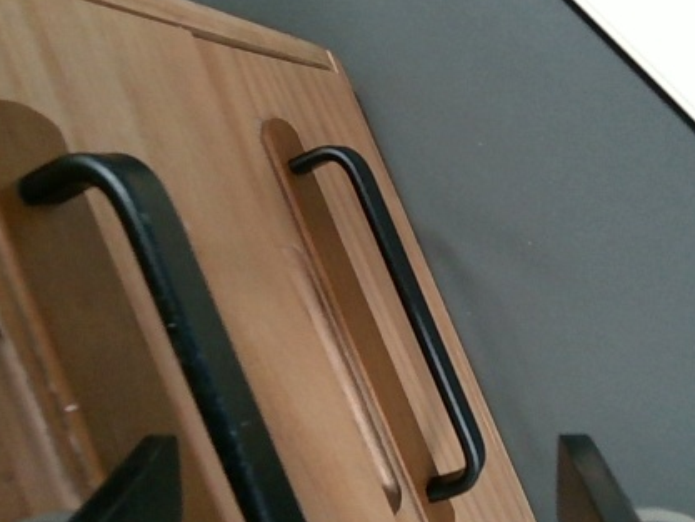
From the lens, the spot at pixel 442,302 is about 41.9 cm away.
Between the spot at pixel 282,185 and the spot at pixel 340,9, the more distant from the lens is the spot at pixel 340,9.
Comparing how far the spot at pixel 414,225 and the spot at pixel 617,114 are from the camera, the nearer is the spot at pixel 617,114.
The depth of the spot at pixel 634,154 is 35.9 cm.
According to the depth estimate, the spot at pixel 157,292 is 14.5 cm from the camera.
